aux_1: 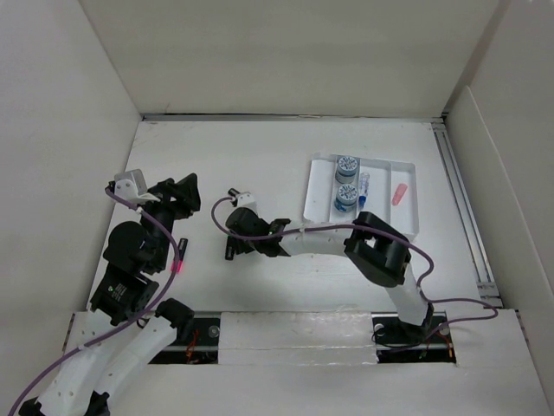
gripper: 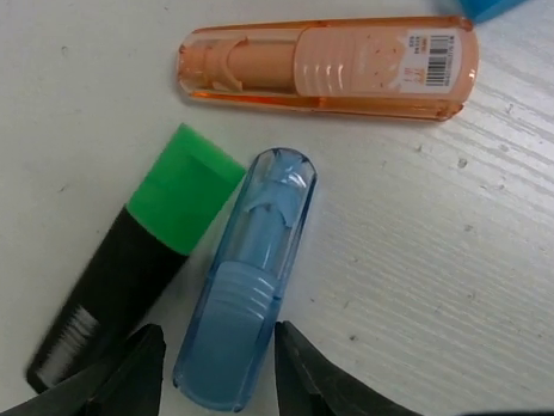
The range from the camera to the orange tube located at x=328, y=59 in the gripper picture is 13 cm.
